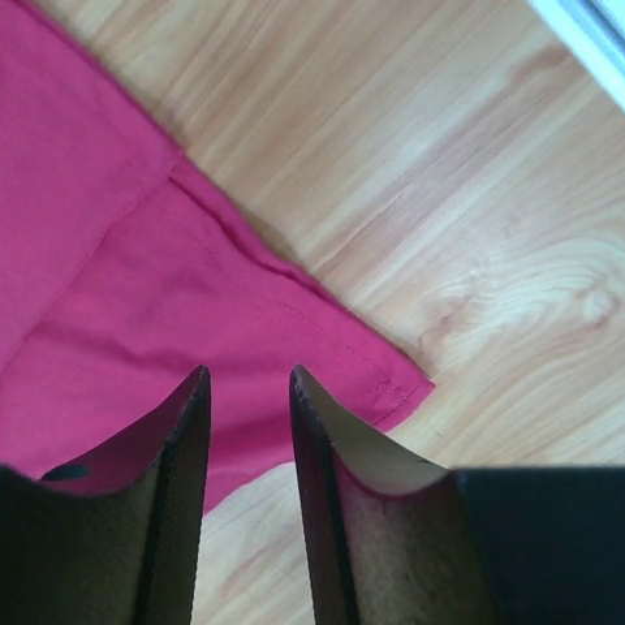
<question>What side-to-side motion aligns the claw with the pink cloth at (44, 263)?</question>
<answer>3.8 in to the left</answer>
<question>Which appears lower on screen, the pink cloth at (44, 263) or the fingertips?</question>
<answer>the fingertips</answer>
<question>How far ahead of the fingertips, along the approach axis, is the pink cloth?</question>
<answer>3.5 in</answer>
